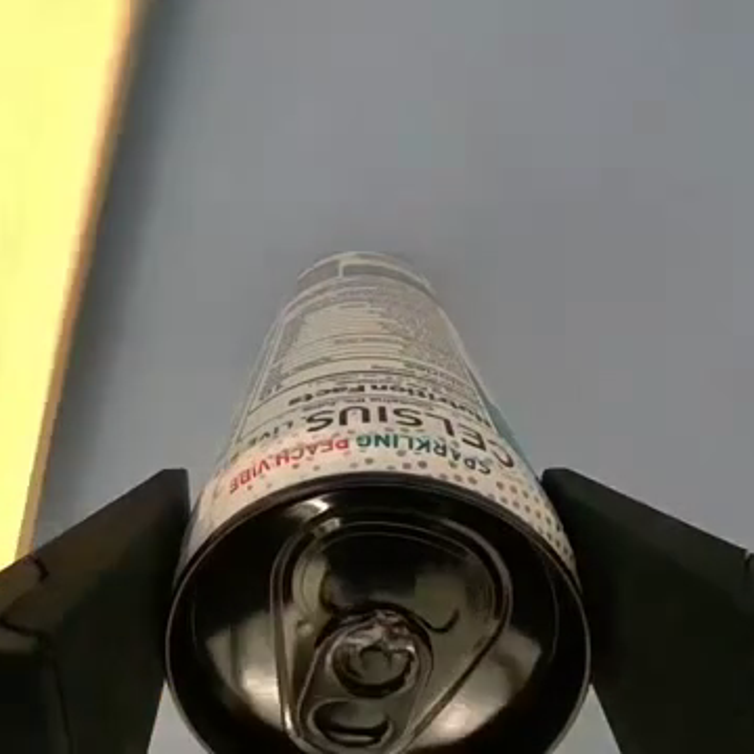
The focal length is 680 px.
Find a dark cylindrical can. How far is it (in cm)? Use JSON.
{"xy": [378, 635], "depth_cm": 8.4}
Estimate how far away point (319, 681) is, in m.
0.09
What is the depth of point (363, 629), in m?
0.08
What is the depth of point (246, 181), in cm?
24.5
